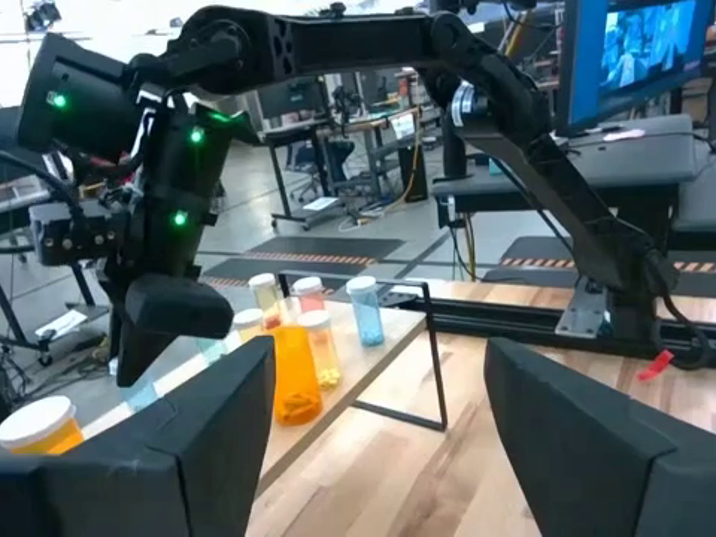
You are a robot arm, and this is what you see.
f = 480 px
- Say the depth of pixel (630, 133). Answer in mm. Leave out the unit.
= 1079
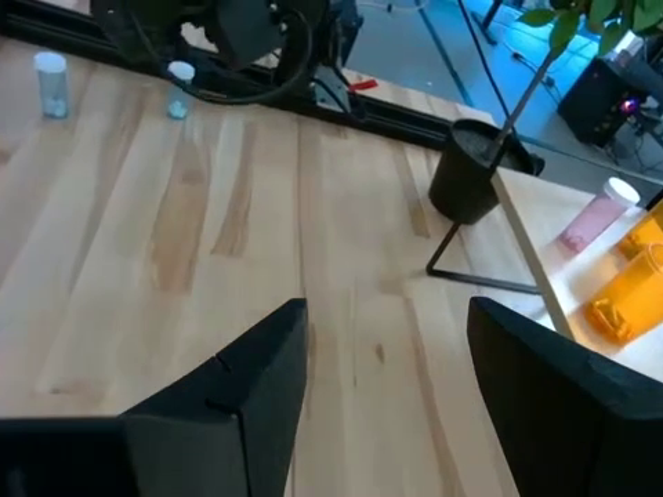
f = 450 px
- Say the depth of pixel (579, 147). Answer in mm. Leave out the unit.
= 3155
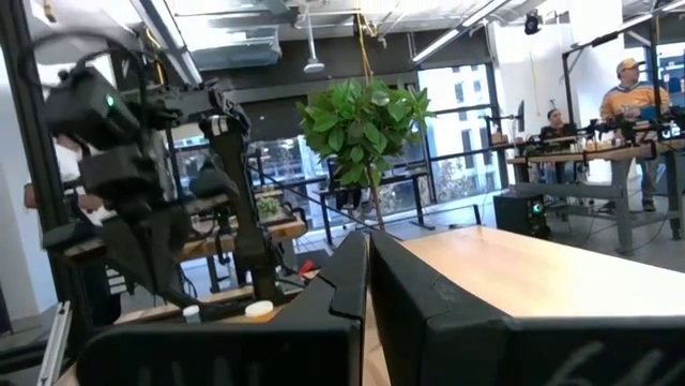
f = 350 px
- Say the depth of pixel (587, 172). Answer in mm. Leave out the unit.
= 3232
